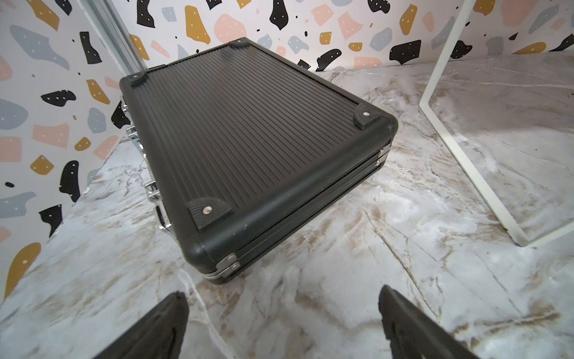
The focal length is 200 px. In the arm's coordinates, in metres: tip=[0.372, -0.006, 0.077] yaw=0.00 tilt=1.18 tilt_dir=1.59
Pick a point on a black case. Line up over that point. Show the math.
Black case: at (260, 141)
Going straight down, the gripper lands at: (289, 325)
Error right in the image ~ -0.020 m
Error up in the image ~ 0.117 m
Image right, in the arm's axes = (cos(yaw), sin(yaw)) = (cos(0.00), sin(0.00)) = (1.000, 0.000)
Image up, in the arm's axes = (-sin(yaw), cos(yaw)) = (0.000, 1.000)
Move = error right * image right + error up * image up = -0.020 * (1.000, 0.000) + 0.117 * (0.000, 1.000) = (-0.020, 0.117) m
Goal = tip + move = (0.372, -0.006) + (-0.020, 0.117) = (0.352, 0.111) m
Distance to move = sqrt((-0.020)**2 + 0.117**2) = 0.119 m
Lined up already (within 0.02 m)? 0.119 >= 0.02, so no
